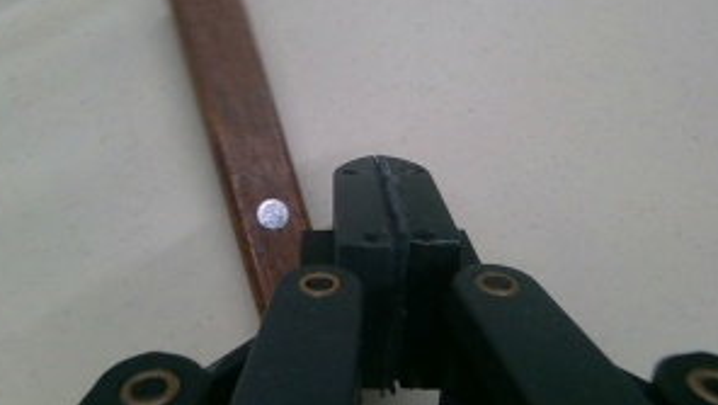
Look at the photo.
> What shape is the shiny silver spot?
Round.
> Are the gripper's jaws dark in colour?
Yes, they are dark.
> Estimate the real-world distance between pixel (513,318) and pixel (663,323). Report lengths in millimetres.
77 millimetres
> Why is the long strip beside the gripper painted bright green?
It isn't green; it's brown.
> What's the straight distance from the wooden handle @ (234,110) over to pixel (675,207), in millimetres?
109 millimetres
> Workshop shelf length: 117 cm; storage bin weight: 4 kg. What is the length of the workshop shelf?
The workshop shelf is 117 cm long.
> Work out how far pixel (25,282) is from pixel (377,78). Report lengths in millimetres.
88 millimetres
